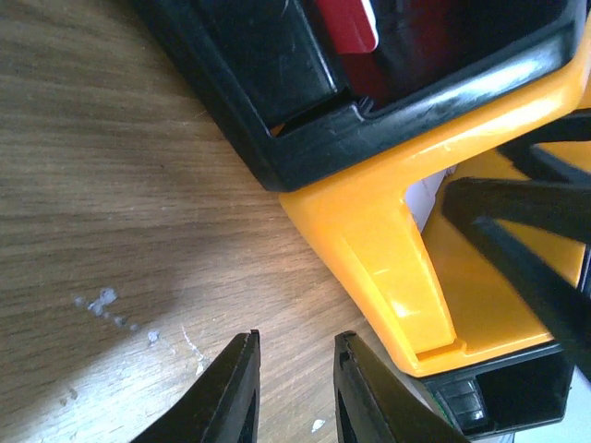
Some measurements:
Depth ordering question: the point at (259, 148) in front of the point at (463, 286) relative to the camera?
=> yes
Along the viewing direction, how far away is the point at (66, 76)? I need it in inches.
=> 3.0
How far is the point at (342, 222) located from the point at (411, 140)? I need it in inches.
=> 1.1
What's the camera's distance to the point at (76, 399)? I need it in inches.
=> 3.4
